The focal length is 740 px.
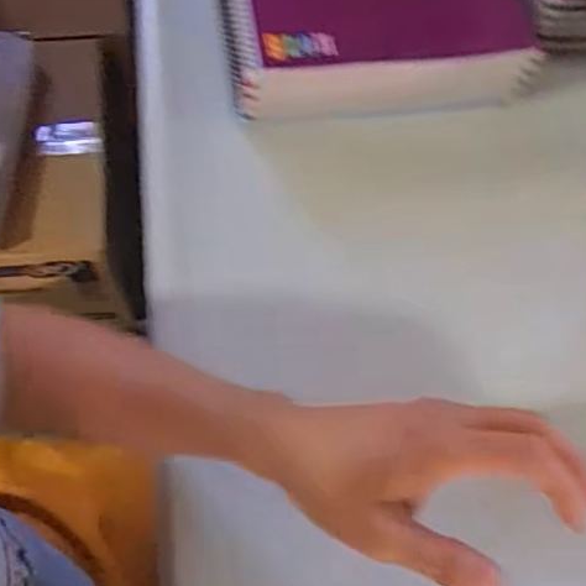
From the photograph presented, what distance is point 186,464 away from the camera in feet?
1.84

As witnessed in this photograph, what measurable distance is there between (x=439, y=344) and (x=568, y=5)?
27.4 cm

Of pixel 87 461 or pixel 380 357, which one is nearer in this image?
pixel 380 357

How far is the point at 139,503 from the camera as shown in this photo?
594 millimetres

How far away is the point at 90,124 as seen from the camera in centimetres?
97.5

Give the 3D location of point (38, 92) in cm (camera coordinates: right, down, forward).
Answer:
(-33.7, -26.6, 98.6)

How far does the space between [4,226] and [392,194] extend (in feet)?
1.81

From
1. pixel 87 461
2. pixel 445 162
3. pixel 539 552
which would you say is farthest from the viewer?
pixel 87 461

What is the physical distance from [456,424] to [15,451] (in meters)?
0.42

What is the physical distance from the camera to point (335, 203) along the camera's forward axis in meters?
0.53

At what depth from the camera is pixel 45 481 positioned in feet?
1.95

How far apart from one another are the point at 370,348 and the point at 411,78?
188 mm

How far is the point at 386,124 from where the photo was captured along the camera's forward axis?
54.8cm

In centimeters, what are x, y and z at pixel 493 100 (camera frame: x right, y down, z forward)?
(15.0, -14.4, 55.8)

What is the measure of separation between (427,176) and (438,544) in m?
0.29

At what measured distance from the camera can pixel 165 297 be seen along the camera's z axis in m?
0.49

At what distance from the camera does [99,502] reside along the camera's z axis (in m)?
0.59

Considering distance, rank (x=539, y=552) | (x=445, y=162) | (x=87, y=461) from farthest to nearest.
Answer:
(x=87, y=461) → (x=445, y=162) → (x=539, y=552)

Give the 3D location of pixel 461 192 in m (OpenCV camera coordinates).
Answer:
(0.118, -0.070, 0.521)

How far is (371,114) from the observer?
1.784ft

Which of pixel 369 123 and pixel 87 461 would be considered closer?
pixel 369 123

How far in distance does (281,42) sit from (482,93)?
158 millimetres
